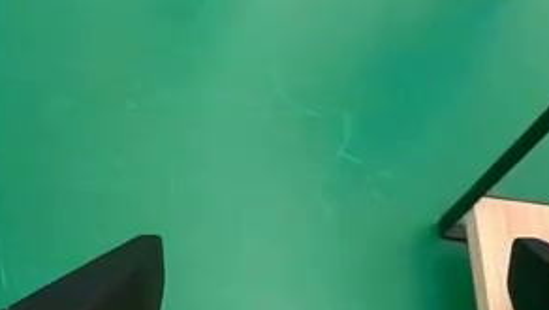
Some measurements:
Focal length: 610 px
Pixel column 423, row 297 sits 35.8 centimetres from the camera.
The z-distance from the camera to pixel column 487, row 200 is 34.7 centimetres.
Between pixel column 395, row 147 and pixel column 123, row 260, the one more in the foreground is pixel column 123, row 260.
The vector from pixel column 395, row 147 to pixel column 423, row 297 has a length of 10.4 centimetres.
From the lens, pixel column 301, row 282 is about 34.6 centimetres away.
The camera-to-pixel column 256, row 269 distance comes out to 34.4 centimetres.
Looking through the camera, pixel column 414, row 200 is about 39.2 centimetres away.
